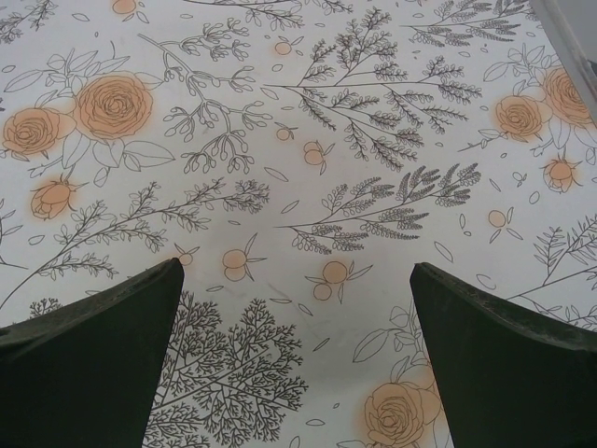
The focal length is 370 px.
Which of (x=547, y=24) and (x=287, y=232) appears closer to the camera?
(x=287, y=232)

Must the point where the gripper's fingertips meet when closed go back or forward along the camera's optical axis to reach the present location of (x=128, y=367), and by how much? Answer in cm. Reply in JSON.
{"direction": "back", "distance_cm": 4.6}

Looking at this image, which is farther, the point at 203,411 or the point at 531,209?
the point at 531,209

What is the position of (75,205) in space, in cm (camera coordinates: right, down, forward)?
(-10.8, -0.8, 17.4)

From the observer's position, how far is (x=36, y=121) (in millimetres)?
184

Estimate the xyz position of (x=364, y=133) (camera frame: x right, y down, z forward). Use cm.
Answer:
(3.4, -4.8, 19.6)

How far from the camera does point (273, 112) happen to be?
0.196 meters

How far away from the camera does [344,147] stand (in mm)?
193

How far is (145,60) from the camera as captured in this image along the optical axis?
19.9 centimetres

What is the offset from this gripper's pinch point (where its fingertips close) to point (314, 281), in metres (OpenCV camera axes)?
(0.009, 0.008, 0.023)

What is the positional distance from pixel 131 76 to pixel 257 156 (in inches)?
3.27

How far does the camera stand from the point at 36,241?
6.62 inches

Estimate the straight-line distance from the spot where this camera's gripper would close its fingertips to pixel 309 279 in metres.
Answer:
0.025

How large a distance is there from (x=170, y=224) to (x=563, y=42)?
0.856 feet

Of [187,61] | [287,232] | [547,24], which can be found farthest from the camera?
[547,24]

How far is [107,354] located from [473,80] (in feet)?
0.733

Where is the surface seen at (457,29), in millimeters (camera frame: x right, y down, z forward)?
(96, -118, 221)

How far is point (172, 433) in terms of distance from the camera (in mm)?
150

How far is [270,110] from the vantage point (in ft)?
0.643

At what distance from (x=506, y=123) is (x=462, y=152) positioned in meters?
0.034

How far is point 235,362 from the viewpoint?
0.160 metres

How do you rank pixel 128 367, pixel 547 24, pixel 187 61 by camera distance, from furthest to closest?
pixel 547 24 > pixel 187 61 > pixel 128 367

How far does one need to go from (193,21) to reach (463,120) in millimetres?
163

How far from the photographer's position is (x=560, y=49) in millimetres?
226

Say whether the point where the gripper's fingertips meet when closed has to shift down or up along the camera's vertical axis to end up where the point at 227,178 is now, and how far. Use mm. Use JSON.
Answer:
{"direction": "up", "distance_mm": 41}
